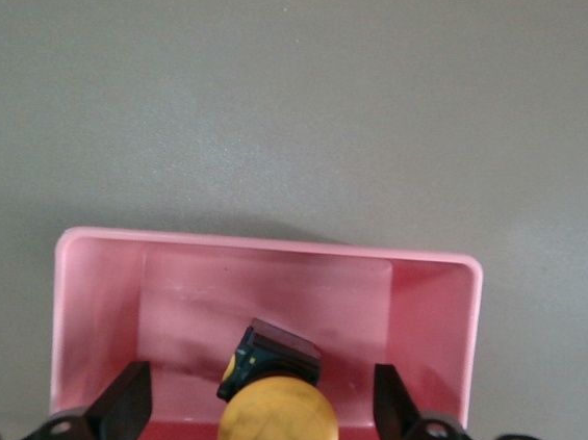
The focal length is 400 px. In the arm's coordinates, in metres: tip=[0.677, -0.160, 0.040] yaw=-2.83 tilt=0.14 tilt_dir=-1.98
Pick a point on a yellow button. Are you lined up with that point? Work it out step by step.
Yellow button: at (280, 425)
Where the gripper would land: (266, 375)
Error right in the picture ≈ 0.003 m
Error up in the picture ≈ -0.002 m
Picture right, in the arm's axes = (cos(yaw), sin(yaw)) = (cos(-2.83), sin(-2.83)) = (-0.952, -0.307)
Picture up, in the arm's axes = (-sin(yaw), cos(yaw)) = (0.307, -0.952)
Move = error right · picture right + error up · picture up = 0.003 · (-0.952, -0.307) + (-0.002) · (0.307, -0.952) = (-0.003, 0.001) m
Goal = tip + move = (0.677, -0.160) + (-0.003, 0.001) = (0.674, -0.159) m
Length of the move = √((-0.003)² + 0.001²) = 0.003 m
Lined up (within 0.02 m)? 0.003 < 0.02, so yes
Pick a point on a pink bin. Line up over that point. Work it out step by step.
Pink bin: at (171, 300)
Where the gripper would land: (266, 375)
Error right in the picture ≈ -0.045 m
Error up in the picture ≈ 0.025 m
Picture right, in the arm's axes = (cos(yaw), sin(yaw)) = (cos(-2.83), sin(-2.83)) = (-0.952, -0.307)
Picture up, in the arm's axes = (-sin(yaw), cos(yaw)) = (0.307, -0.952)
Move = error right · picture right + error up · picture up = -0.045 · (-0.952, -0.307) + 0.025 · (0.307, -0.952) = (0.051, -0.010) m
Goal = tip + move = (0.677, -0.160) + (0.051, -0.010) = (0.728, -0.170) m
Length of the move = √(0.051² + (-0.010)²) = 0.052 m
Lined up already (within 0.02 m)? 0.052 ≥ 0.02, so no
